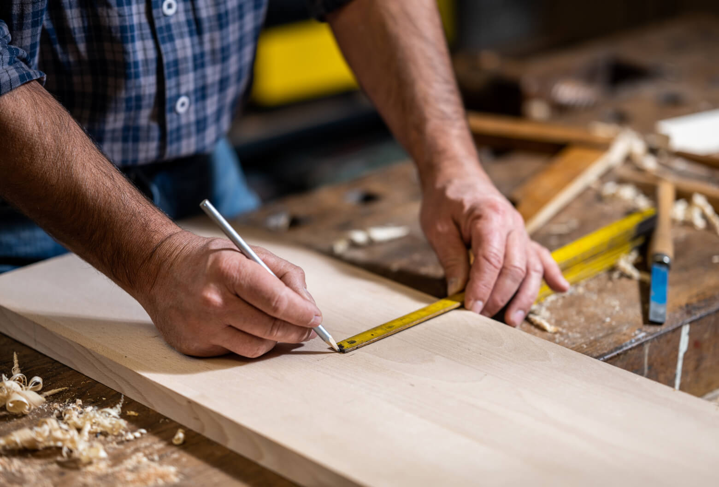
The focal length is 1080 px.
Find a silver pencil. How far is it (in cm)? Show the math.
Location: (253, 257)
Endpoints: (203, 200), (338, 350)
Size in pixels = √((338 − 203)² + (350 − 200)²) = 202 px
True size ≈ 17.5 cm
Distance = focal length × true size ÷ size in pixels = 1080 × 17.5 ÷ 202 = 93.6 cm
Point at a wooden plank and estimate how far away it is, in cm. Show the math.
Location: (553, 179)
Endpoints: (517, 209), (592, 148)
Size in pixels = √((592 − 517)² + (209 − 148)²) = 97 px
True size ≈ 11.9 cm
Distance = focal length × true size ÷ size in pixels = 1080 × 11.9 ÷ 97 = 132.5 cm
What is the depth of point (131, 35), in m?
1.116
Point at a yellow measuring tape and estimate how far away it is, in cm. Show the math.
Location: (568, 259)
Endpoints: (339, 348), (652, 227)
Size in pixels = √((652 − 339)² + (348 − 227)²) = 336 px
True size ≈ 35.1 cm
Distance = focal length × true size ÷ size in pixels = 1080 × 35.1 ÷ 336 = 112.8 cm
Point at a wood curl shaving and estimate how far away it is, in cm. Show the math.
Location: (369, 236)
Endpoints: (331, 246), (408, 228)
Size in pixels = √((408 − 331)² + (246 − 228)²) = 79 px
True size ≈ 9.1 cm
Distance = focal length × true size ÷ size in pixels = 1080 × 9.1 ÷ 79 = 124.4 cm
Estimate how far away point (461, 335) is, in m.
0.998
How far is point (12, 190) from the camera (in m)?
0.982
